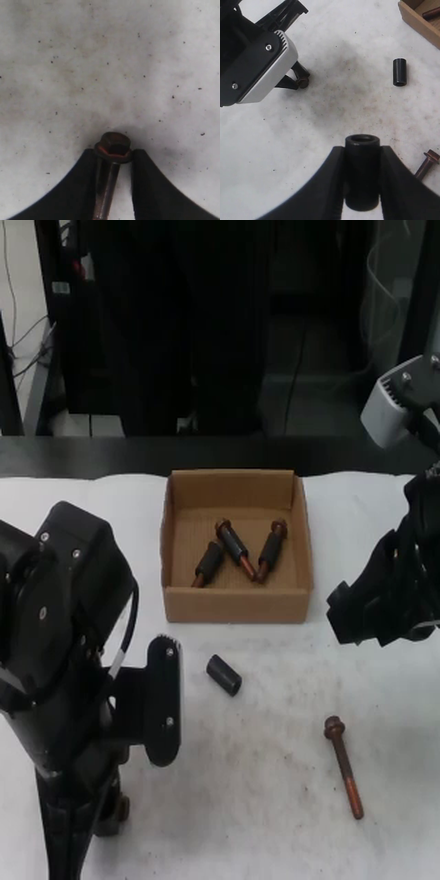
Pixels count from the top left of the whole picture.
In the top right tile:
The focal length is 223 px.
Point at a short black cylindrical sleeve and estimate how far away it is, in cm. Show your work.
Pixel: (362, 183)
Endpoints: (362, 134), (362, 210)
Apparent size = 210 − 134 = 76 px
True size ≈ 3.8 cm
Depth = focal length × true size ÷ apparent size = 223 × 3.8 ÷ 76 = 11.2 cm
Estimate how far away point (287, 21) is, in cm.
25.5
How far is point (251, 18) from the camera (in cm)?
40.4
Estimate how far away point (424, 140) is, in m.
0.277
